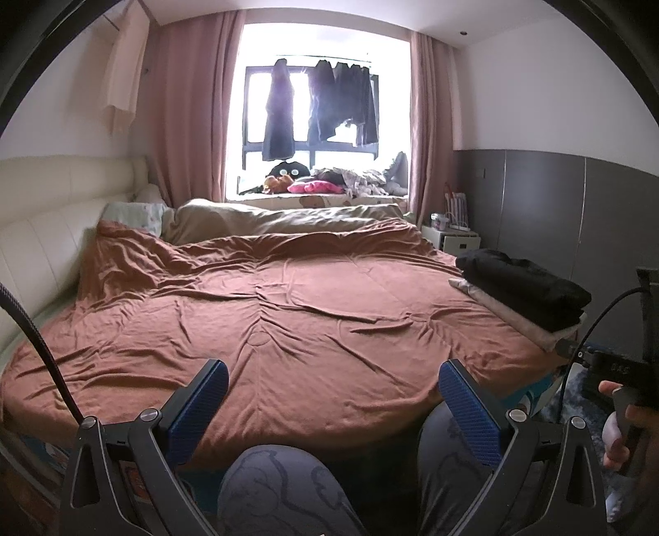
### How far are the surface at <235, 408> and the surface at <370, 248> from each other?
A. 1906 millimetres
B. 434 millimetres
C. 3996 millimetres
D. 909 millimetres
D.

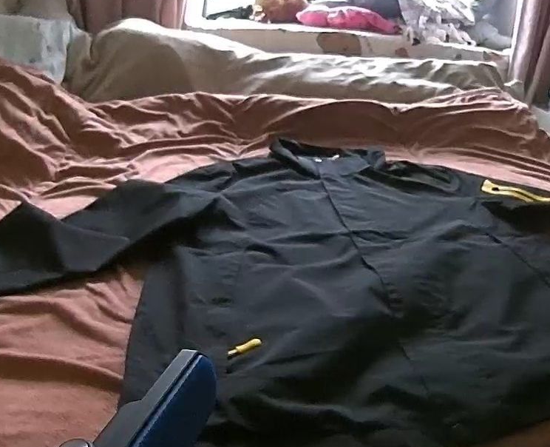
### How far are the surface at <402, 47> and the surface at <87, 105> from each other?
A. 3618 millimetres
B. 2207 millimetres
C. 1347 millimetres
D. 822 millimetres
C.

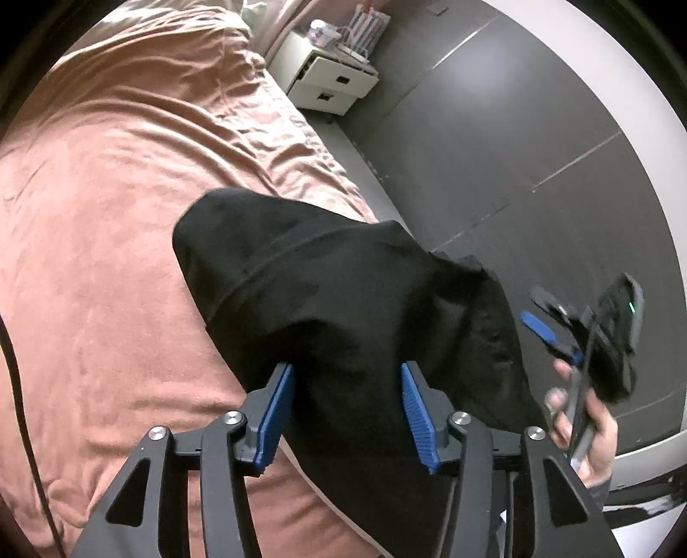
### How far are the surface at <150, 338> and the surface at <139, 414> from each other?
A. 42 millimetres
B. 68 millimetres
B.

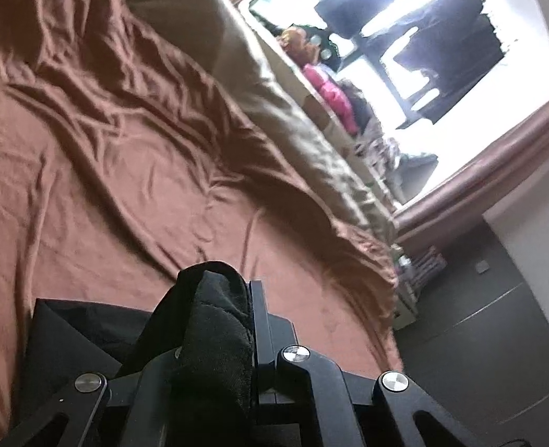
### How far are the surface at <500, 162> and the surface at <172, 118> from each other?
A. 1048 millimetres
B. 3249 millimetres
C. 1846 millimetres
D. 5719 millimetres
C.

